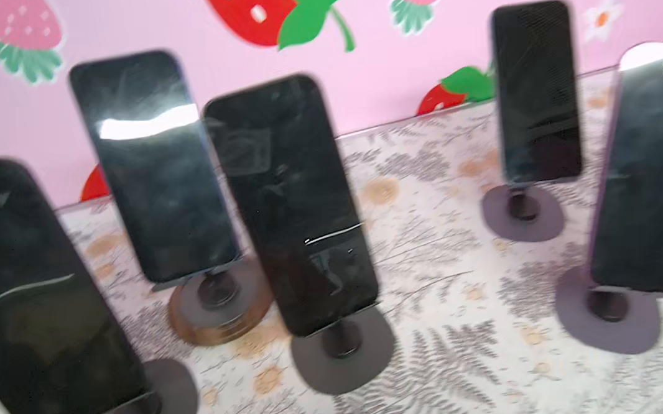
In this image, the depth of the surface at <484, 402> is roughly 276 mm.
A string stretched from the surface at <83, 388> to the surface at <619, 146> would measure 363 mm.
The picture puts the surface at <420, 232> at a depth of 411 mm.
